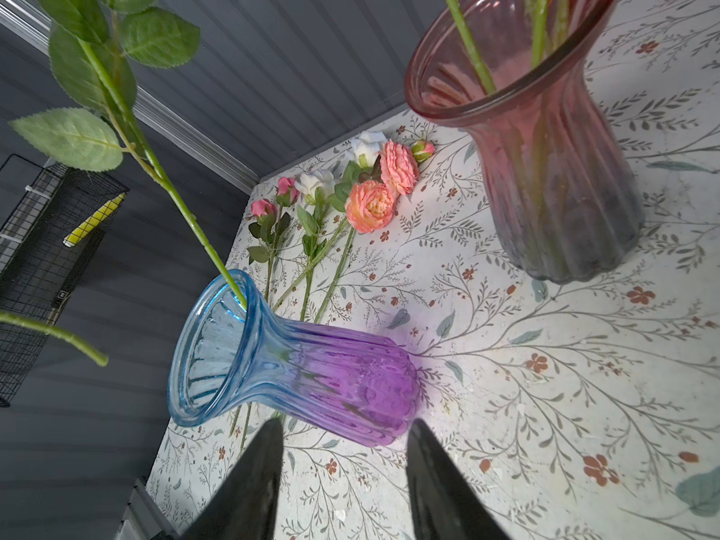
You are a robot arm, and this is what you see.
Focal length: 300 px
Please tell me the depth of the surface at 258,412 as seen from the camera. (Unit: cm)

48cm.

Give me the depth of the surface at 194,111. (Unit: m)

0.70m.

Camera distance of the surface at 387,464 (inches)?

13in.

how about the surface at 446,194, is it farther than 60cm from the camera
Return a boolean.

False

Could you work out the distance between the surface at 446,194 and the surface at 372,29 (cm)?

29cm.

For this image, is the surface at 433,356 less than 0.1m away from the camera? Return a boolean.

False

